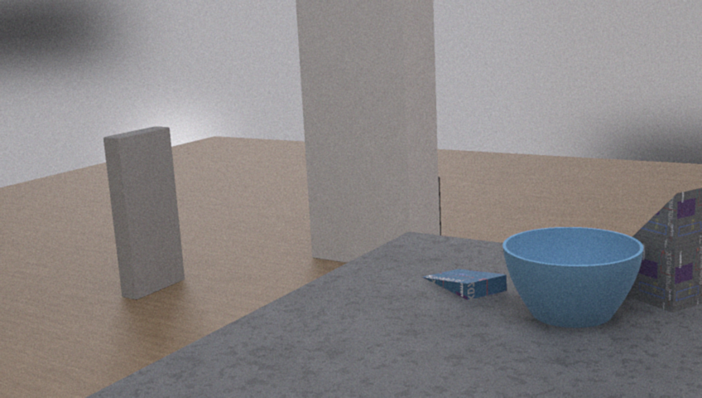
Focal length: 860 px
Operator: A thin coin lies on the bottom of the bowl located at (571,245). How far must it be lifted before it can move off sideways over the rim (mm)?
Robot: 72 millimetres
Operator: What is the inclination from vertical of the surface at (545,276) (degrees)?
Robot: 11 deg
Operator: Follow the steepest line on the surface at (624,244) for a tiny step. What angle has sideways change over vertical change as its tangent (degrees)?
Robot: 8 deg
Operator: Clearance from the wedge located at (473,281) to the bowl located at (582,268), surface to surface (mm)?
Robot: 39 millimetres
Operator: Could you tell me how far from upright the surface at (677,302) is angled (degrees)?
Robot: 0 deg
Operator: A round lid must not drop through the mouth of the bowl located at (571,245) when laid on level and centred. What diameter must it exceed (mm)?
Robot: 139 millimetres
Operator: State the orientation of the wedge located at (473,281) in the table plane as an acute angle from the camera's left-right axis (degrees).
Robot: 63 deg
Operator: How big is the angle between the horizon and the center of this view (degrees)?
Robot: 13 deg
